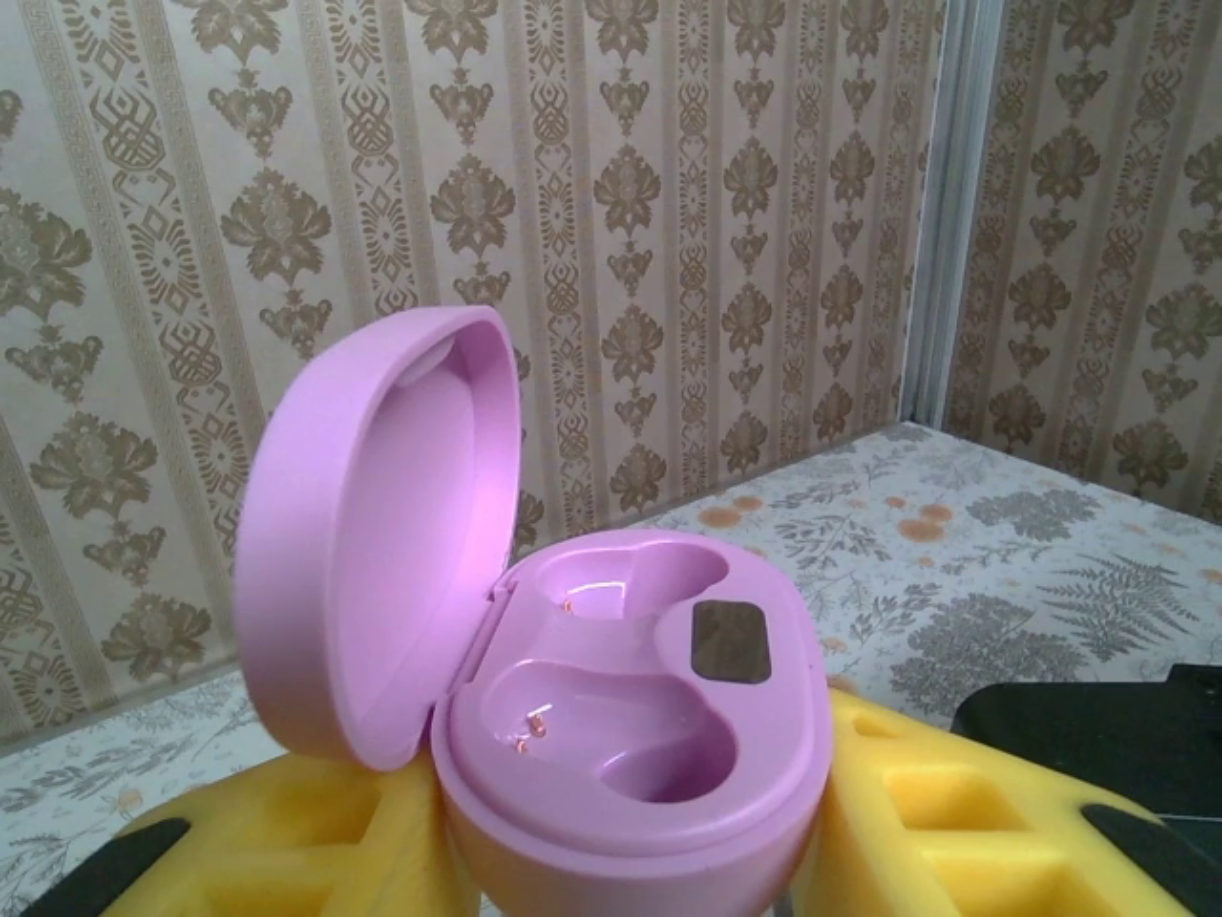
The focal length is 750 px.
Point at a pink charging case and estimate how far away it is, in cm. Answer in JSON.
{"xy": [617, 692], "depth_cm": 7.8}
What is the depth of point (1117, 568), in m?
0.60
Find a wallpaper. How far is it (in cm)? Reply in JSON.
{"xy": [1089, 348], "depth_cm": 77.2}
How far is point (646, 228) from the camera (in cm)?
65.5
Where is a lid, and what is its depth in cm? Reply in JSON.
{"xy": [375, 533], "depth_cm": 8.1}
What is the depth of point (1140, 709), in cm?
16.1
